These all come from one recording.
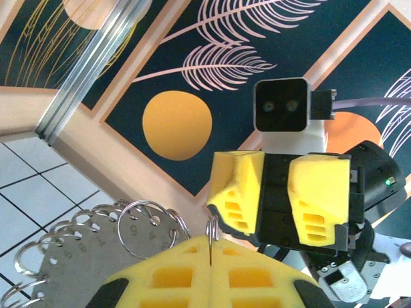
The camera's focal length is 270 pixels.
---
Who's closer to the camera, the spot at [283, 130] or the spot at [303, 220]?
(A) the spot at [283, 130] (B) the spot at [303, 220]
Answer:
B
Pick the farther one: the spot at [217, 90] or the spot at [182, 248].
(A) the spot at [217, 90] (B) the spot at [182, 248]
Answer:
A
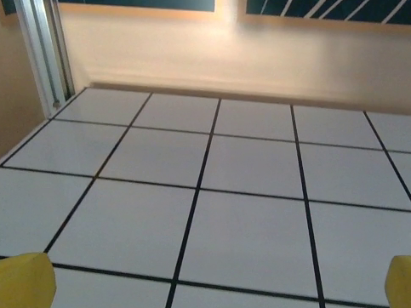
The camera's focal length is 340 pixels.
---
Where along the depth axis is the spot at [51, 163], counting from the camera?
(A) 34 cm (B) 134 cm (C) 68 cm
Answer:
A
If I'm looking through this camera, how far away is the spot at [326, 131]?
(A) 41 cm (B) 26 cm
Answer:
A
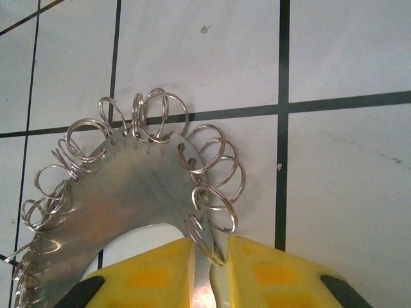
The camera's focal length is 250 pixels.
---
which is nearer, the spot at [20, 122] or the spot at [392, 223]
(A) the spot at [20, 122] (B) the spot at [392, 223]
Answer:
B
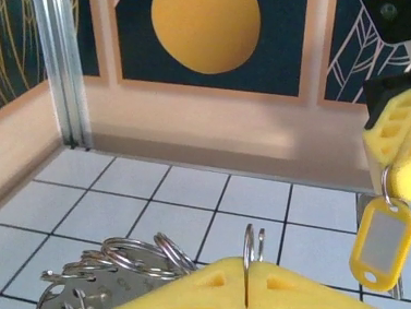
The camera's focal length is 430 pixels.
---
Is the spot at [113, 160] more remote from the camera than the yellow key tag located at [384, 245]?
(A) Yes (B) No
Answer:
A
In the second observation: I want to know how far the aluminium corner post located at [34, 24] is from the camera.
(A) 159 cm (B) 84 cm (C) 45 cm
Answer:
C
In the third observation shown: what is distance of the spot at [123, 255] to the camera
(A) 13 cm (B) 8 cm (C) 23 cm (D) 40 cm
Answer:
A
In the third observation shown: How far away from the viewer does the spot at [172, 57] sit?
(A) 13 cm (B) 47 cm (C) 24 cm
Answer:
A
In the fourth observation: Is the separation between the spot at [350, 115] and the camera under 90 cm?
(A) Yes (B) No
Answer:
A
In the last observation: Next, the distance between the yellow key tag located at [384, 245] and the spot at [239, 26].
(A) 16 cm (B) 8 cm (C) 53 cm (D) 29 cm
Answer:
C
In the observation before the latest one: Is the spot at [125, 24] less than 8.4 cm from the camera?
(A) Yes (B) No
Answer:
B
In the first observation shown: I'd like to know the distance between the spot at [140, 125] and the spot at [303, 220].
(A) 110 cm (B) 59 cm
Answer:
B
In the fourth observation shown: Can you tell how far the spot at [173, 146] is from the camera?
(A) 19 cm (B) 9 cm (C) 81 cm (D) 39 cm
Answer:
C
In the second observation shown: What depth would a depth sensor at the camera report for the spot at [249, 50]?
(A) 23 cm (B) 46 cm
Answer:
B
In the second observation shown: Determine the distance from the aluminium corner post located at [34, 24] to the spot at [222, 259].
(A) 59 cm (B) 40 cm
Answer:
B
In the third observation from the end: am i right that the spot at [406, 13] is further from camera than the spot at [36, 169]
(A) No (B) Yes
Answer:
B
